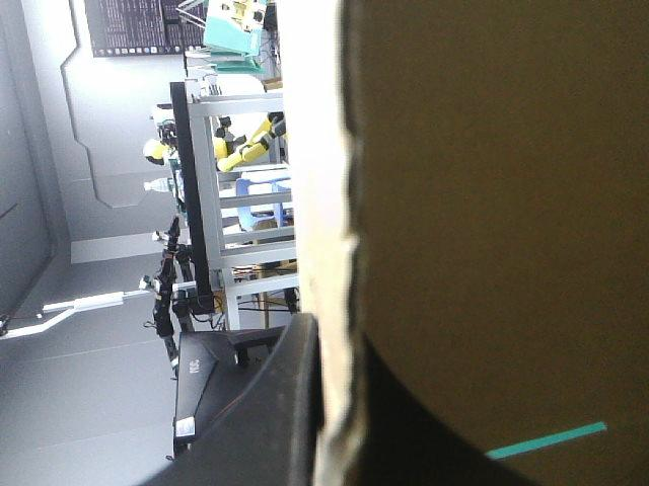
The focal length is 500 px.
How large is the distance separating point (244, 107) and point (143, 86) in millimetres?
3775

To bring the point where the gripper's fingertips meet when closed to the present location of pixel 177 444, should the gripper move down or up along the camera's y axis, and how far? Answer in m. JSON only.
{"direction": "down", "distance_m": 0.534}

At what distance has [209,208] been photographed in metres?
1.88

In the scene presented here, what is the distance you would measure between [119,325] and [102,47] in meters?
2.68

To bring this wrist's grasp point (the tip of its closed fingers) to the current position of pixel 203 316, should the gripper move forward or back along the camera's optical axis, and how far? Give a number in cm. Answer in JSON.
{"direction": "forward", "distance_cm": 196.0}

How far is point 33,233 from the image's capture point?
526.9cm

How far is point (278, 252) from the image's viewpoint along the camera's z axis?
200.9cm

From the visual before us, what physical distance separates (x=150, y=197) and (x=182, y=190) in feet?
13.31

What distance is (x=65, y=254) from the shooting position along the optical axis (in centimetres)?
572.5

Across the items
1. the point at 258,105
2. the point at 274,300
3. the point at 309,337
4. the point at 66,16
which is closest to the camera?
the point at 309,337

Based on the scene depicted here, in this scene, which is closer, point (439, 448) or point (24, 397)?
point (439, 448)

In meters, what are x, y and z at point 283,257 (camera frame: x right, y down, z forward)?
(-0.148, 0.158, 1.998)

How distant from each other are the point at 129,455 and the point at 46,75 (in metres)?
3.77

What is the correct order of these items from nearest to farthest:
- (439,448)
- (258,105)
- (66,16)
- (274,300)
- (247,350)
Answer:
(439,448), (247,350), (258,105), (274,300), (66,16)

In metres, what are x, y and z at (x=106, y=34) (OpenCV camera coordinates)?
(-2.051, -1.768, 4.867)

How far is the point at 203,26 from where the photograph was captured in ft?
10.33

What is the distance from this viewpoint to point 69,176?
17.850 ft

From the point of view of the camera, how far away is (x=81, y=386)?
359.7 centimetres

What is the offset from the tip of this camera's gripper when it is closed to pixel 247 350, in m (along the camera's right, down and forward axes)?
(-0.230, 0.387, 1.460)

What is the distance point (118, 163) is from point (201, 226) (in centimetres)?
403.5

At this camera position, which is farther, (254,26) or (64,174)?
(64,174)

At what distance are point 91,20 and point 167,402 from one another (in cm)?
359.9

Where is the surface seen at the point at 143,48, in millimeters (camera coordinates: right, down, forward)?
(-1737, -1676, 4961)

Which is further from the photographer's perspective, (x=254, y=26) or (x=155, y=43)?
(x=155, y=43)

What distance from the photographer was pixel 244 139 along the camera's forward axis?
352.1 cm

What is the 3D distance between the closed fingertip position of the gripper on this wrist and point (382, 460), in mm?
58

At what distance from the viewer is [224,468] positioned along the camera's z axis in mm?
61
